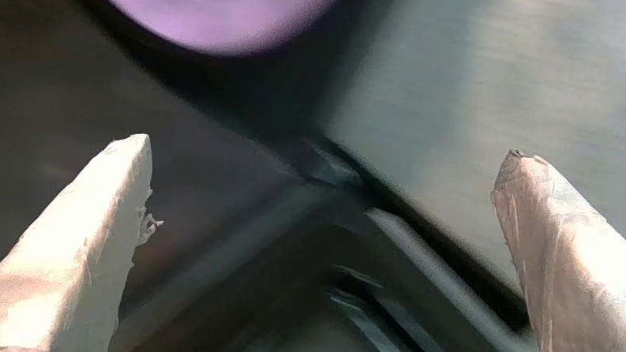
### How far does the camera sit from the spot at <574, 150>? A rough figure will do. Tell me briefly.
The spot at <574, 150> sits 24 centimetres from the camera.

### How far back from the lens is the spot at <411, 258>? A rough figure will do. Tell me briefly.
The spot at <411, 258> is at a depth of 28 centimetres.

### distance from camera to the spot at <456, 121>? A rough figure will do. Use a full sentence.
Looking through the camera, the spot at <456, 121> is about 27 centimetres away.

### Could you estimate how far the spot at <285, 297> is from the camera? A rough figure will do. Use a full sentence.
The estimated depth of the spot at <285, 297> from the camera is 26 centimetres.

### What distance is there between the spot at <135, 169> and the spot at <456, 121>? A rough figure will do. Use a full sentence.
The direct distance between the spot at <135, 169> and the spot at <456, 121> works out to 20 centimetres.

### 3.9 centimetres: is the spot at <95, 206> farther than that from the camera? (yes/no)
Yes

